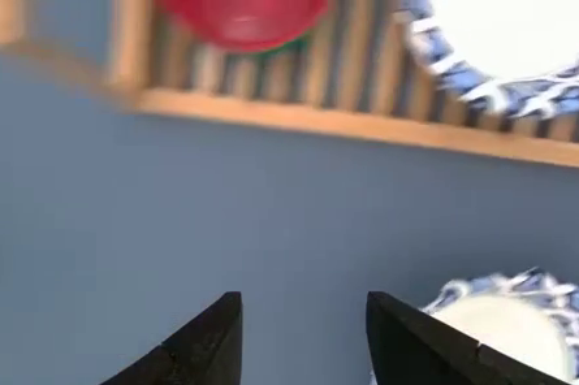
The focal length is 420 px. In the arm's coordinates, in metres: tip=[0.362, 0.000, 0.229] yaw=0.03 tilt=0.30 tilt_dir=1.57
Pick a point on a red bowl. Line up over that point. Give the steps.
Red bowl: pixel (246, 25)
Where the gripper would land: (278, 248)
Offset right in the picture: about -0.021 m
Offset up in the picture: about 0.156 m
Picture right, in the arm's axes = (cos(yaw), sin(yaw)) = (cos(0.03), sin(0.03)) = (1.000, 0.030)
Picture up, in the arm's axes = (-sin(yaw), cos(yaw)) = (-0.030, 1.000)
Move = offset right * picture right + offset up * picture up = -0.021 * (1.000, 0.030) + 0.156 * (-0.030, 1.000) = (-0.026, 0.155) m
New position = tip + move = (0.362, 0.000) + (-0.026, 0.155) = (0.336, 0.155) m
Length of the move = sqrt((-0.026)^2 + 0.155^2) = 0.157 m
Already lined up (within 0.02 m)? 0.157 >= 0.02, so no
